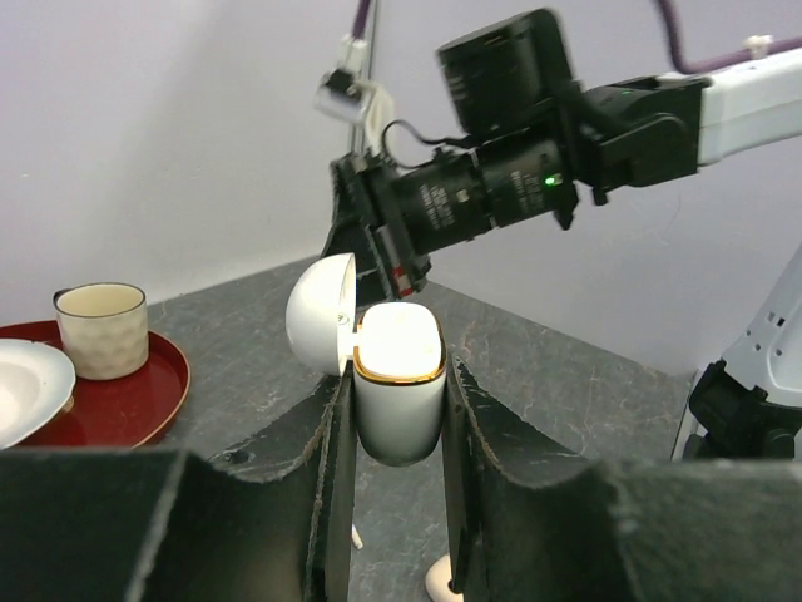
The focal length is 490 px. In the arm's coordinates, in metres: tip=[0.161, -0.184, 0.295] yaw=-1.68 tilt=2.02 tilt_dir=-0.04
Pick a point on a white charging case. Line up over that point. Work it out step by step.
White charging case: pixel (396, 345)
Spot straight below the gripper: (402, 364)
Gap right in the image: about -0.003 m
Gap up in the image: about -0.018 m, after correcting for the viewing angle (in raw pixels, the point is above the landing spot)
Image right, in the arm's axes = (cos(yaw), sin(yaw)) = (cos(-1.68), sin(-1.68)) = (-0.109, -0.994)
Image up, in the arm's axes = (-sin(yaw), cos(yaw)) = (0.994, -0.109)
Move = gap right * image right + gap up * image up = -0.003 * (-0.109, -0.994) + (-0.018) * (0.994, -0.109) = (-0.018, 0.005) m
Target = tip + move = (0.161, -0.184) + (-0.018, 0.005) = (0.143, -0.179) m
Distance to move = sqrt((-0.018)^2 + 0.005^2) = 0.019 m
Already lined up (within 0.02 m)? 0.019 < 0.02, so yes
